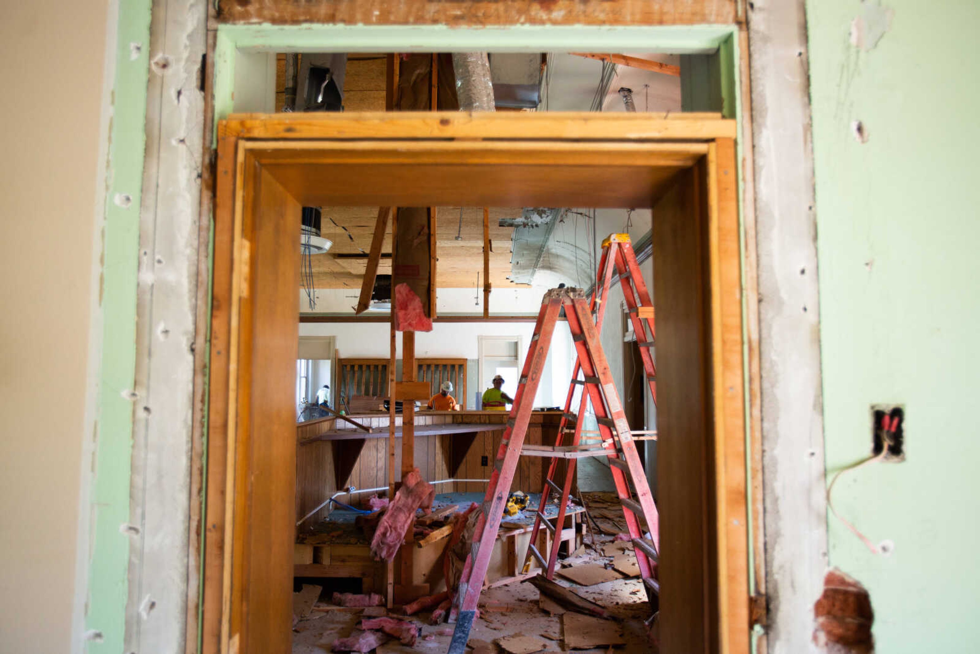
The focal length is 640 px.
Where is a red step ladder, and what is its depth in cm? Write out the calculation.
Pixel: (640, 322)
Endpoints: (552, 578), (628, 236)
Apparent span = √((628 - 552)² + (578 - 236)²) = 350 px
Actual span ≈ 255.0 cm
Distance from the camera = focal length · actual span / apparent span = 640 · 255.0 / 350 = 466.3 cm
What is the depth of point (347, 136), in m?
2.32
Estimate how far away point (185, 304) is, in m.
2.29
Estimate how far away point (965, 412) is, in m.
2.21
